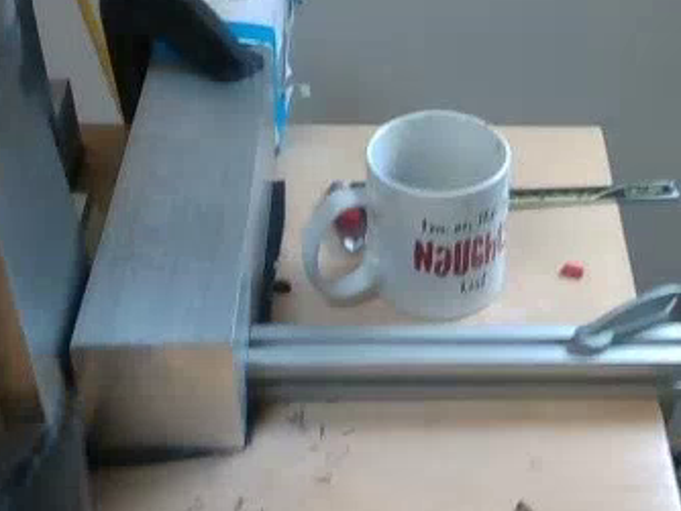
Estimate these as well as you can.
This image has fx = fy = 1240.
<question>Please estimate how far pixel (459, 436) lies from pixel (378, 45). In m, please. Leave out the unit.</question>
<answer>0.820</answer>
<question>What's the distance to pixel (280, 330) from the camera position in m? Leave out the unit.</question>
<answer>0.678</answer>
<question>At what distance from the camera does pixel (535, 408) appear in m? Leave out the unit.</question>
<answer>0.669</answer>
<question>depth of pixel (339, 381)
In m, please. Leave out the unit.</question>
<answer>0.670</answer>
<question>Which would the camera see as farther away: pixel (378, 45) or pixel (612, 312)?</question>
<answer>pixel (378, 45)</answer>
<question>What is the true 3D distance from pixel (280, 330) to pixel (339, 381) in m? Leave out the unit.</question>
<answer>0.042</answer>
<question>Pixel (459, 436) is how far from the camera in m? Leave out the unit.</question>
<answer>0.656</answer>
